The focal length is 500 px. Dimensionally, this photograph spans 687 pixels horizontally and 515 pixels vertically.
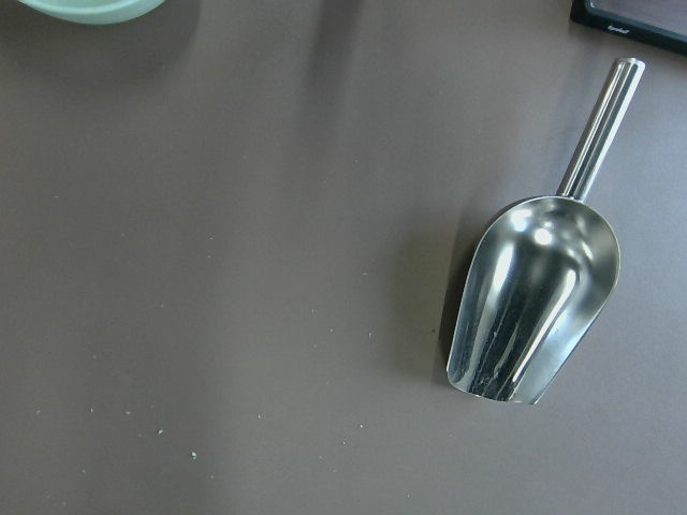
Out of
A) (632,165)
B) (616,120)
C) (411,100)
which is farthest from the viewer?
(632,165)

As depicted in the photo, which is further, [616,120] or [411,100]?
[411,100]

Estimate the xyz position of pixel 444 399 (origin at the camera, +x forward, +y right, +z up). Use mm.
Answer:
(354, 71, -102)

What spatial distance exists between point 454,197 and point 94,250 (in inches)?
9.60

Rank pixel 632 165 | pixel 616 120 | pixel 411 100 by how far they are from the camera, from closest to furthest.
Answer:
1. pixel 616 120
2. pixel 411 100
3. pixel 632 165

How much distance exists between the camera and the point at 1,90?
311 mm

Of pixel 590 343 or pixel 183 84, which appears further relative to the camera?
pixel 590 343

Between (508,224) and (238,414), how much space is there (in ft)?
0.715

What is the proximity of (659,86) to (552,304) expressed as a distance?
19.1 centimetres

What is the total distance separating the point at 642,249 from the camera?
372 mm

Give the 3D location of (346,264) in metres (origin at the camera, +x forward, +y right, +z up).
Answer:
(0.342, 0.001, -0.006)

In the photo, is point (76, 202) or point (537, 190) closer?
point (76, 202)

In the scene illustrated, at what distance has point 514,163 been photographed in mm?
357

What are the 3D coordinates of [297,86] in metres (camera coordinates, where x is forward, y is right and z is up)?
(0.335, -0.032, 0.115)

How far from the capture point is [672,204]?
0.374m

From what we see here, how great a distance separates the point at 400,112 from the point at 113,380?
0.263 metres

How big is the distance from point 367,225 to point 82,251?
187 millimetres

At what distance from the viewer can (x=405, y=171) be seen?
0.346 meters

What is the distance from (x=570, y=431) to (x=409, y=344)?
0.460ft

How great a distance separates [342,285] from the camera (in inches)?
13.46

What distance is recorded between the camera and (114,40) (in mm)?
319

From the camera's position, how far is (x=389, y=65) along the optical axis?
1.127 feet

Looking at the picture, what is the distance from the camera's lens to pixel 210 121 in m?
0.328
